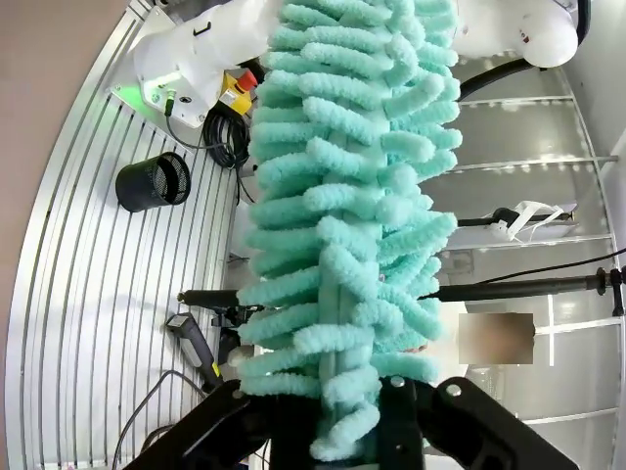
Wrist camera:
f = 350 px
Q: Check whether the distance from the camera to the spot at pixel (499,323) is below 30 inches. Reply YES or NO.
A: NO
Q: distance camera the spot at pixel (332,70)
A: That's 3.9 inches.
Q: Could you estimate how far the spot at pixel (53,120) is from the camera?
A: It's about 10.8 inches away.
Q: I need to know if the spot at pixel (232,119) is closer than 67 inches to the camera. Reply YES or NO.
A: YES
